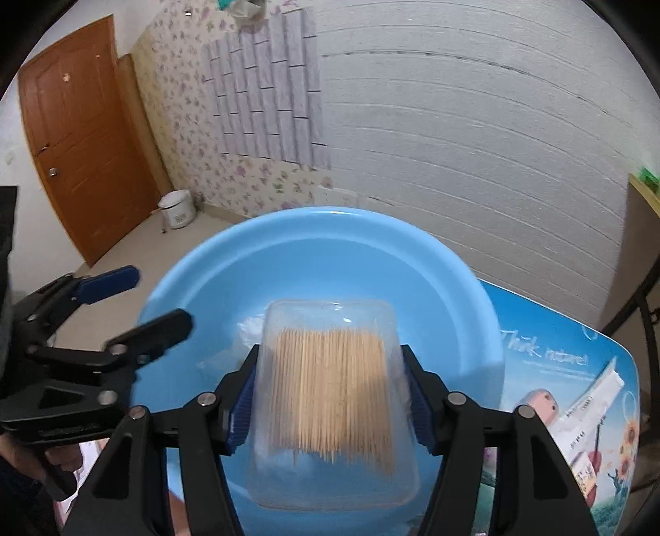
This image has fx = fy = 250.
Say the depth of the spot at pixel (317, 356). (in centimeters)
10.9 cm
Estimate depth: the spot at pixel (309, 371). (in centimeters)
10.5 cm
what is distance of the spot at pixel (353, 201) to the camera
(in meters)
0.852 m
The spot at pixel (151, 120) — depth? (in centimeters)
123.2 cm
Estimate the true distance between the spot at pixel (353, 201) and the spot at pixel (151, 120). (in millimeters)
1753 mm
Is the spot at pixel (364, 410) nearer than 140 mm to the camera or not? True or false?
True
